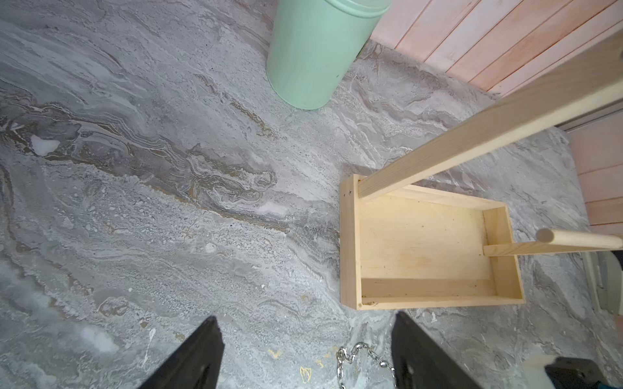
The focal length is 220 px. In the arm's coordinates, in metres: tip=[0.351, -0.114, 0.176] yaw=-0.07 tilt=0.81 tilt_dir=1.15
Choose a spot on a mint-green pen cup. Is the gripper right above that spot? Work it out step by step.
Mint-green pen cup: pixel (321, 30)
Where the gripper would land: (255, 288)
Offset right in the image ~ 0.031 m
Offset up in the image ~ 0.224 m
Image right, in the arm's axes = (cos(yaw), sin(yaw)) = (cos(-0.07), sin(-0.07)) = (0.998, -0.070)
Image up, in the arm's axes = (-sin(yaw), cos(yaw)) = (0.070, 0.998)
Move = offset right * image right + offset up * image up = 0.031 * (0.998, -0.070) + 0.224 * (0.070, 0.998) = (0.047, 0.221) m
New position = tip + move = (0.351, -0.114) + (0.047, 0.221) = (0.398, 0.107) m
Distance to move = sqrt(0.047**2 + 0.221**2) = 0.226 m
Lined up (within 0.02 m)? 0.226 >= 0.02, so no
